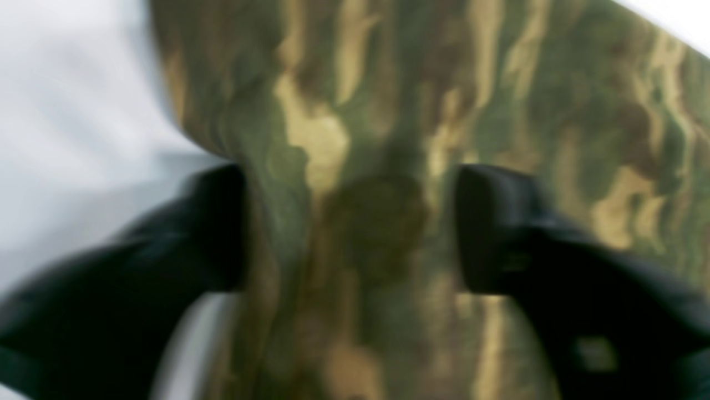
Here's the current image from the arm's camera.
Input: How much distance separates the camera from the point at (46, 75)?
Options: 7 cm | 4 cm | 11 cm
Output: 11 cm
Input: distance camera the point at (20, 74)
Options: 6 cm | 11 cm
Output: 11 cm
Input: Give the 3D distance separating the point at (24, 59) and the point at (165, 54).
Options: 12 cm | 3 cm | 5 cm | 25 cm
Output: 5 cm
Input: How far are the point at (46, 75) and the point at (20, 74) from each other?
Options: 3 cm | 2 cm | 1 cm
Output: 1 cm
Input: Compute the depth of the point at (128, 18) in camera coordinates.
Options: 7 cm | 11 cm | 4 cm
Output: 11 cm
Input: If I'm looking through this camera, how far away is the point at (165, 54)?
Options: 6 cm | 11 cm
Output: 11 cm
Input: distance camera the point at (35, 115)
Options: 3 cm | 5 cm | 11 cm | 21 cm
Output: 11 cm
